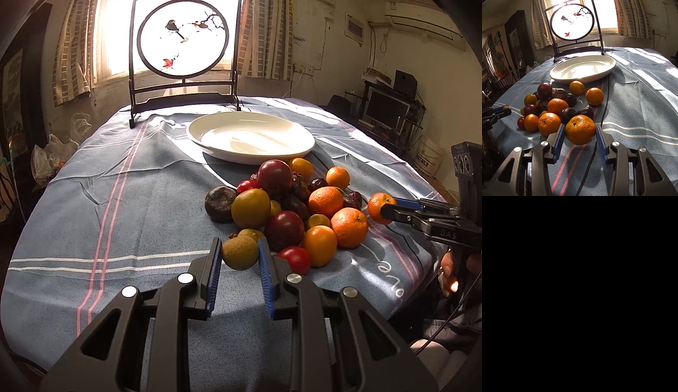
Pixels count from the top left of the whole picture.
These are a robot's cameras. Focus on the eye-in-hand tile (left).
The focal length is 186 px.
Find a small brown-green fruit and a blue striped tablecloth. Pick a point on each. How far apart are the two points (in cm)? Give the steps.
Small brown-green fruit: pixel (240, 252), depth ≈ 10.9 cm
Blue striped tablecloth: pixel (121, 196), depth ≈ 22.2 cm
Difference across the image ≈ 17.0 cm
Depth difference = 22.2 − 10.9 = 11.3 cm
Total distance = √(difference across the image² + depth difference²) = √(17.0² + 11.3²) = 20.4 cm
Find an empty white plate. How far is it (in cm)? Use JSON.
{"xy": [250, 141], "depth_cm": 36.9}
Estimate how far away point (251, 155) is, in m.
0.26
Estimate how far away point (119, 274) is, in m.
0.14
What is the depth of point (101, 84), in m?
0.83
